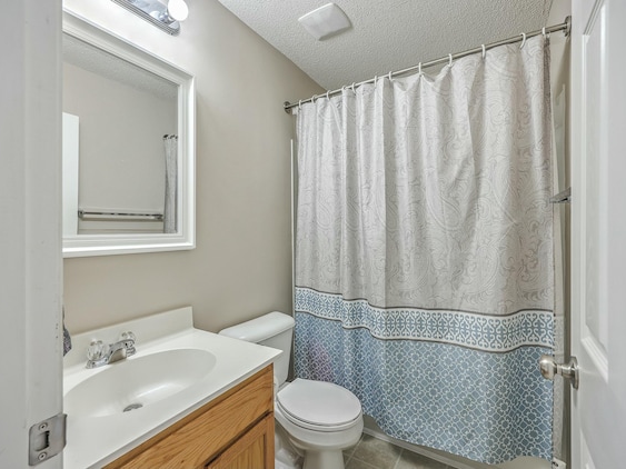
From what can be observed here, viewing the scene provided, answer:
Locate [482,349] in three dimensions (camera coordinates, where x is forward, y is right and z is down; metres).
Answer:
(1.29, 0.75, 0.51)

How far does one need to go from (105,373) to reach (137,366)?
0.10 m

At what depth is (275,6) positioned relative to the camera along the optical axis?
4.78 ft

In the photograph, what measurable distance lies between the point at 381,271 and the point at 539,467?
1182 mm

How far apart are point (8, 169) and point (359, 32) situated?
176cm

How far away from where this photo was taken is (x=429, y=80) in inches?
56.7

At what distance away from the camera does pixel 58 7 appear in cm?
38

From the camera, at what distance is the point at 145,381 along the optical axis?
1.04 metres

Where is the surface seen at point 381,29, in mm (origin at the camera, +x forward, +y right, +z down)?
(1581, 376, -1124)

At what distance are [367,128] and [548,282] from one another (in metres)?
1.12

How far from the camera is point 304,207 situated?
5.99 feet

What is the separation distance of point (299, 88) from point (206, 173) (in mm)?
1063

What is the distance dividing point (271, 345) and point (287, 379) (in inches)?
16.8

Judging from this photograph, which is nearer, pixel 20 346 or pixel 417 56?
pixel 20 346

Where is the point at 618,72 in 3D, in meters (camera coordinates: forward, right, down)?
(0.42, 0.44, -0.23)

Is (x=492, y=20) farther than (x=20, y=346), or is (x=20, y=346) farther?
(x=492, y=20)

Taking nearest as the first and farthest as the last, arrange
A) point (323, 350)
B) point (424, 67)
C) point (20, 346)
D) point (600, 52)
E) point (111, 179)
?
1. point (20, 346)
2. point (600, 52)
3. point (111, 179)
4. point (424, 67)
5. point (323, 350)

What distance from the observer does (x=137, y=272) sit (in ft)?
3.73

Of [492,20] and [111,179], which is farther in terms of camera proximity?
[492,20]

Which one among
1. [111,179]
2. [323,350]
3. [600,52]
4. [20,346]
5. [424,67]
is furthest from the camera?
[323,350]

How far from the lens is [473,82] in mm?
1334

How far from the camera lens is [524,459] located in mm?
1419

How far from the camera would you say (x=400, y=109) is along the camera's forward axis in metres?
1.50
